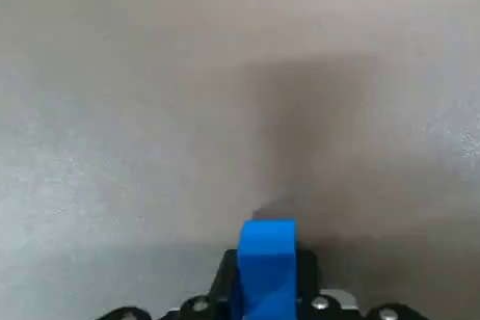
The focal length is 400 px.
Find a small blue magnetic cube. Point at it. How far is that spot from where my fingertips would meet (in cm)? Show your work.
Where the fingertips would meet: pixel (273, 267), depth ≈ 15.6 cm
Small blue magnetic cube: pixel (267, 244), depth ≈ 13.2 cm
Ahead = object depth - fingertip depth = 13.2 - 15.6 = -2.4 cm
Right of the fingertips ≈ -0.1 cm
Down from the fingertips ≈ -1.6 cm
Total distance = √(ahead² + right² + down²) = √((-2.4)² + (-0.1)² + (-1.6)²) = 2.9 cm
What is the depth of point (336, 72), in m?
0.134
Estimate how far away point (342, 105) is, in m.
0.138
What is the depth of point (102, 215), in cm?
15.4
